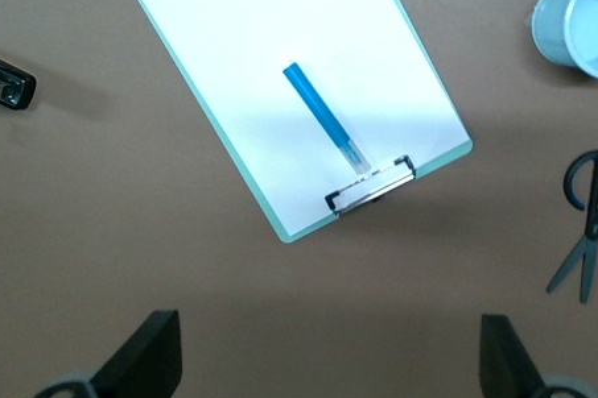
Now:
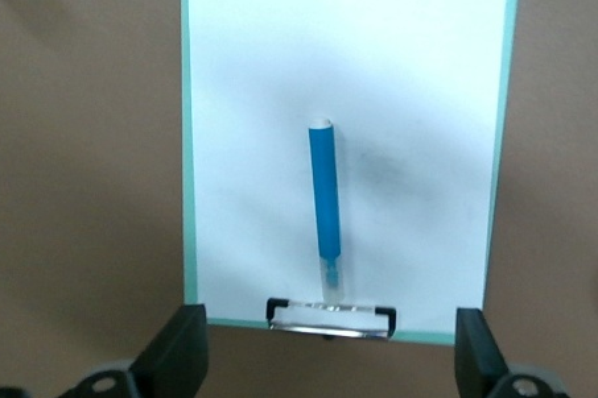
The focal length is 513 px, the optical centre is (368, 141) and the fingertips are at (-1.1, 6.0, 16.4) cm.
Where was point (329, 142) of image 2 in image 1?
[299, 72]
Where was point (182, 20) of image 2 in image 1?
[172, 55]
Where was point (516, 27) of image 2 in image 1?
out of view
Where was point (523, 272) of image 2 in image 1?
[470, 79]
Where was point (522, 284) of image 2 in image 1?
[474, 88]
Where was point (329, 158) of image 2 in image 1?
[305, 82]
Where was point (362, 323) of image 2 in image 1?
[392, 177]
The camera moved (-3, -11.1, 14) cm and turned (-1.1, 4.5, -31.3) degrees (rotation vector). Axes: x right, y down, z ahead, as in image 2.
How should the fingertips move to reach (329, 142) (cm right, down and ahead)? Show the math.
In image 1: (299, 72)
Lens distortion: small
Without the rotation = (299, 72) rotated by (1.1, -4.5, 31.3) degrees = (309, 25)
Parallax in y = 25 - 142 = -117 px
Pixels from centre = 25 - 141 = -116 px
Depth = (focal length * move down - pixels from centre * move ahead) / parallax = (513 * (-11.1) - (-116) * 14) / (-117) = (-5694.3 - (-1624)) / (-117) = -4070.3 / (-117) = 34.8 cm
Right of the camera = (x - centre x) * depth / focal length = (329 - 368) * 34.8 / 513 = -2.6 cm
Down from the camera = (y - centre y) * depth / focal length = (142 - 141) * 34.8 / 513 = 0.1 cm
Offset = (right, down, depth) - fingertips = (-2.6, 0.1, 34.8) - (-1.1, 6.0, 16.4) = (-1.5, -5.9, 18.4) cm
Is that point where the fingertips would close? no
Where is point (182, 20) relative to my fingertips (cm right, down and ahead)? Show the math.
In image 1: (172, 55)
Lens distortion: small
Without the rotation = (172, 55) rotated by (1.1, -4.5, 31.3) degrees = (205, -61)
Parallax in y = -61 - 20 = -81 px
Pixels from centre = -61 - 141 = -202 px
Depth = (focal length * move down - pixels from centre * move ahead) / parallax = (513 * (-11.1) - (-202) * 14) / (-81) = (-5694.3 - (-2828)) / (-81) = -2866.3 / (-81) = 35.4 cm
Right of the camera = (x - centre x) * depth / focal length = (182 - 368) * 35.4 / 513 = -12.8 cm
Down from the camera = (y - centre y) * depth / focal length = (20 - 141) * 35.4 / 513 = -8.3 cm
Offset = (right, down, depth) - fingertips = (-12.8, -8.3, 35.4) - (-1.1, 6.0, 16.4) = (-11.7, -14.3, 19.0) cm
Is that point where the fingertips would close? no
